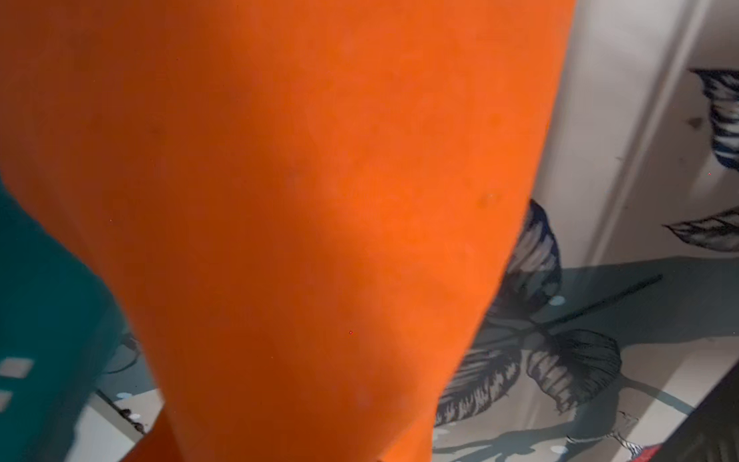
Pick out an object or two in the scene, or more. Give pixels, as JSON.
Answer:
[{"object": "orange shorts", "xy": [272, 183]}]

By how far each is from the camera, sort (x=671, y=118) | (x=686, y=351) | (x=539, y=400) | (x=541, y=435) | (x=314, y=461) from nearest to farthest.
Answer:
(x=314, y=461)
(x=671, y=118)
(x=686, y=351)
(x=539, y=400)
(x=541, y=435)

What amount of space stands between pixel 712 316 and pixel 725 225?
8.6 centimetres

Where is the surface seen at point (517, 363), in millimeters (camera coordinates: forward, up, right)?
(346, -94, 111)

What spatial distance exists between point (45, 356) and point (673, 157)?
0.257m

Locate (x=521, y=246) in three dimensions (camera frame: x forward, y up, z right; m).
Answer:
(0.251, -0.008, 0.083)

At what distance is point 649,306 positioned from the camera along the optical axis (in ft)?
0.953

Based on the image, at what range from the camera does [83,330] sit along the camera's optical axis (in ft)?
0.464

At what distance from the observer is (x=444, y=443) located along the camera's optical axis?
0.462 metres

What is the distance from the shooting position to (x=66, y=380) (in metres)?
0.133

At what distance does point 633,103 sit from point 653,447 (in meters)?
0.397

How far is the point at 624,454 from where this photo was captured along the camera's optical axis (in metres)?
0.463

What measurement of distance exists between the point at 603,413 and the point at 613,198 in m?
0.254

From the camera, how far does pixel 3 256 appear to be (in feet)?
0.478

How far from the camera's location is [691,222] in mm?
238

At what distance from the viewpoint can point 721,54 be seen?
0.174 metres

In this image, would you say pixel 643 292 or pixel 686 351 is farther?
pixel 686 351

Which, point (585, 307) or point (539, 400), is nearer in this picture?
point (585, 307)
